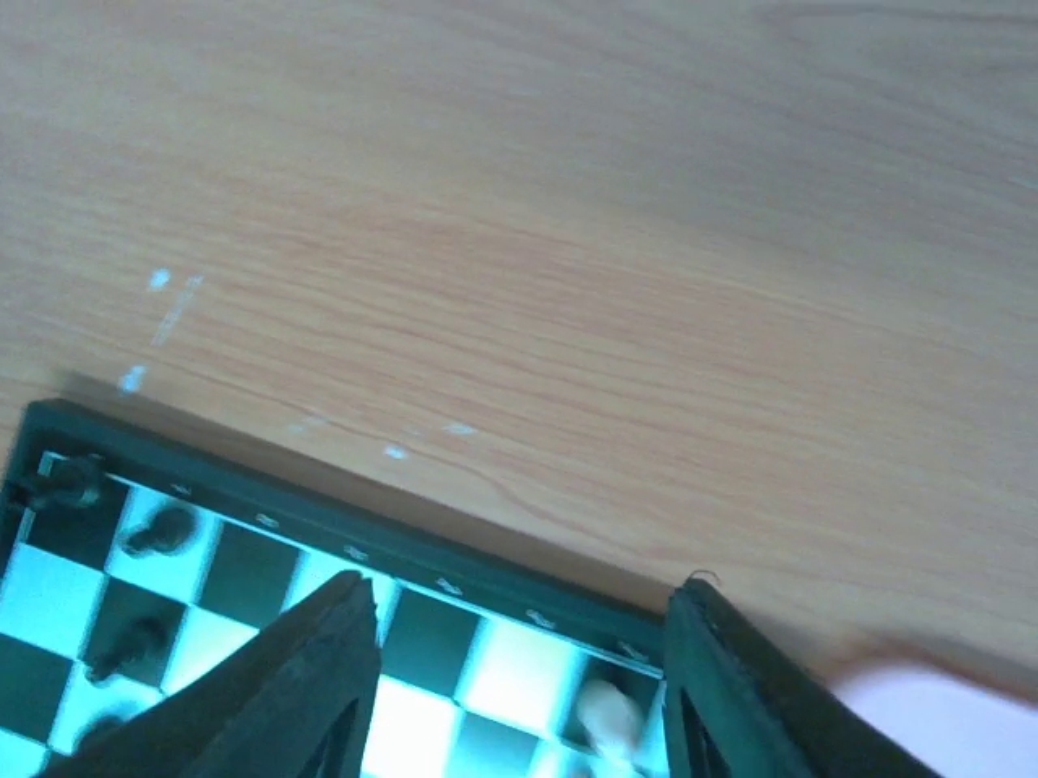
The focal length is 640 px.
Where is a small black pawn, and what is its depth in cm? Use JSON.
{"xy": [171, 527], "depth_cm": 20.9}
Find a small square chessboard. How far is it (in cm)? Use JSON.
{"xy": [492, 644], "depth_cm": 20.8}
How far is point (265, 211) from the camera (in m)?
0.227
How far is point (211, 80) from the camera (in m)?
0.228
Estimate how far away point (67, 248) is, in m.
0.231
